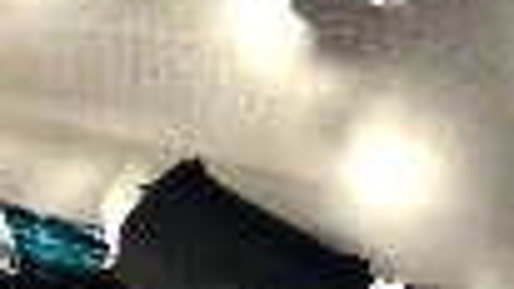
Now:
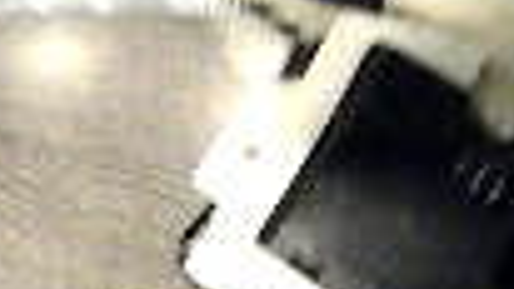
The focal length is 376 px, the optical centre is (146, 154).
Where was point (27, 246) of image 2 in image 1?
[69, 22]
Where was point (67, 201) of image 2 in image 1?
out of view
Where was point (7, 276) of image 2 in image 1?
[55, 51]
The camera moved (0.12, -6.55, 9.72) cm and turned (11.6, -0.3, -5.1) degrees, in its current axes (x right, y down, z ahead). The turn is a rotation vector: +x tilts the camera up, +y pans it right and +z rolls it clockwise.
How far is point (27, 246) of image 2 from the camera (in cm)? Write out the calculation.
In image 1: (69, 22)
Lens distortion: too large to triangulate
Depth by eye ≈ 11.7 cm
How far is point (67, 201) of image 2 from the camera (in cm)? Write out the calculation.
In image 1: out of view, so can't triangulate
Depth by eye ≈ 10.3 cm
